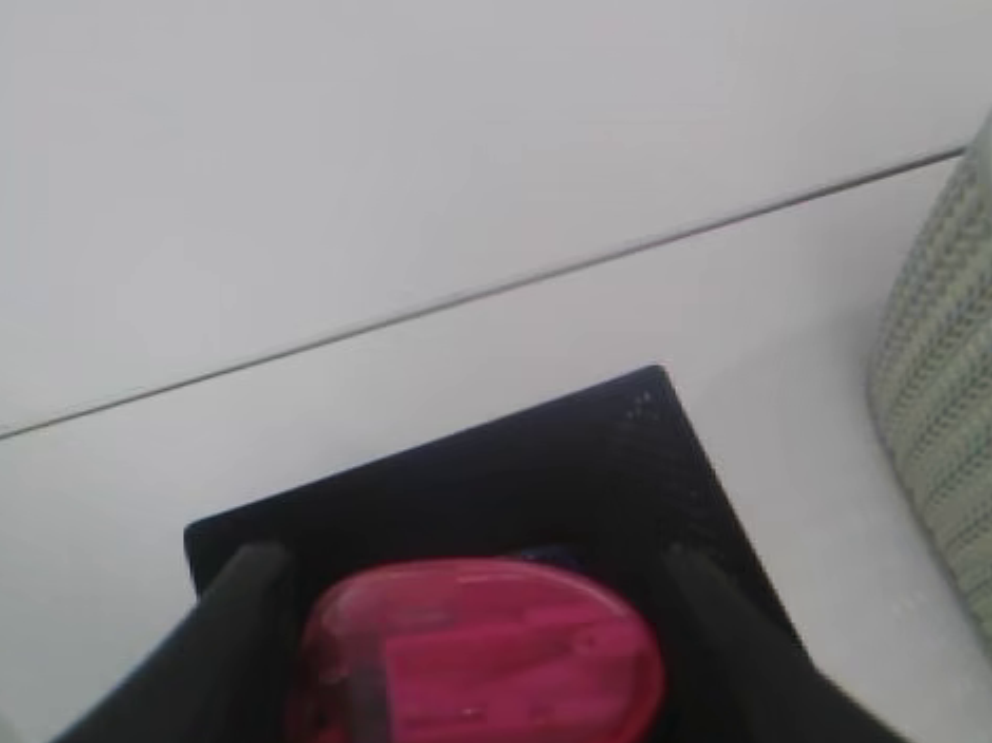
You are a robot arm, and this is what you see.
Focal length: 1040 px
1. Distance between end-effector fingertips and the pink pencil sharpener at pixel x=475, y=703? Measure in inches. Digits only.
1.0
